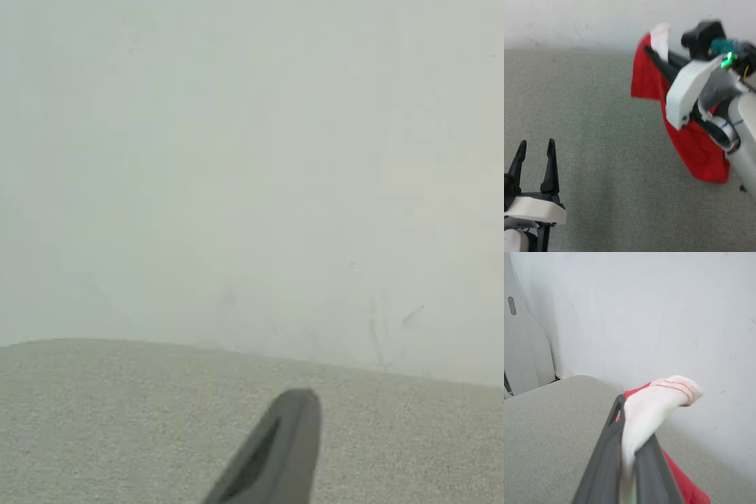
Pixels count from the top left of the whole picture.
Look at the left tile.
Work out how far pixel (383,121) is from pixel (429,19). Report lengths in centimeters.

approx 9.2 cm

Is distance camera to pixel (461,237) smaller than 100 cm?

yes

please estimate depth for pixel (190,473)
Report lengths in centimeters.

Roughly 37.9 cm from the viewpoint.

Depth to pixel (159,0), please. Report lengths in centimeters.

Depth: 63.3 cm.

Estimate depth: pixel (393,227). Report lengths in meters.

0.624 m or so.

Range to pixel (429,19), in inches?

22.1 in.

